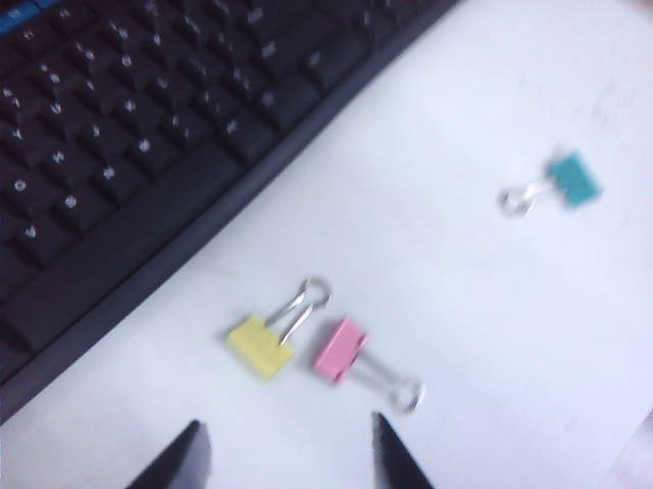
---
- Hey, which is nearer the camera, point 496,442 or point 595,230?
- Point 496,442
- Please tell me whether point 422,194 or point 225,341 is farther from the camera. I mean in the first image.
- Point 422,194
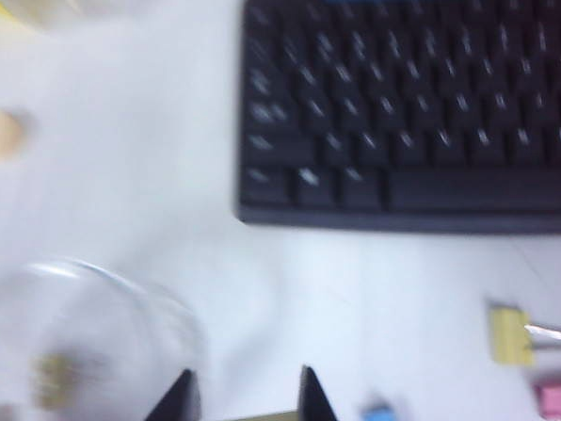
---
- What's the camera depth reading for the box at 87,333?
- ~242 millimeters
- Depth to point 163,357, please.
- ~231 millimeters
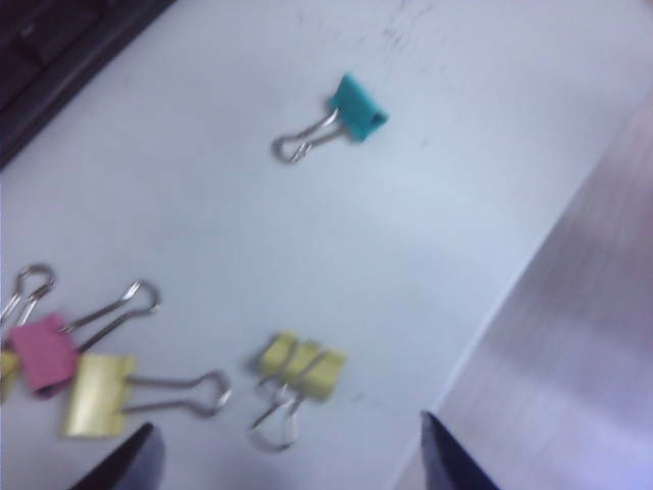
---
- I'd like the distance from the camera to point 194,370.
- ~160 millimeters
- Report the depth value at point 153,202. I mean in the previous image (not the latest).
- ~261 millimeters
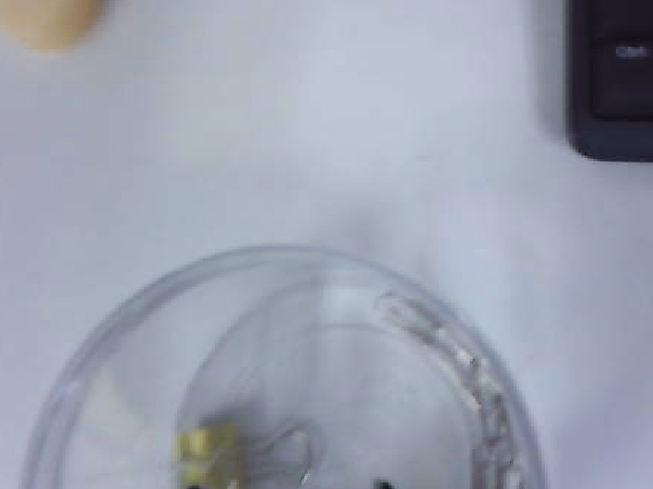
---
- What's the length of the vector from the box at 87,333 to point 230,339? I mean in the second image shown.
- ~82 millimeters
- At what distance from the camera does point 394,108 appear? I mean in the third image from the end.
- ~222 millimeters
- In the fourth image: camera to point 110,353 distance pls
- ~203 millimeters
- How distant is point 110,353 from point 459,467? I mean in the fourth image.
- ~106 millimeters
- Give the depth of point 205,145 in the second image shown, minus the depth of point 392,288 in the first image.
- 53 millimeters
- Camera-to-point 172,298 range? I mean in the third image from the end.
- ~241 millimeters
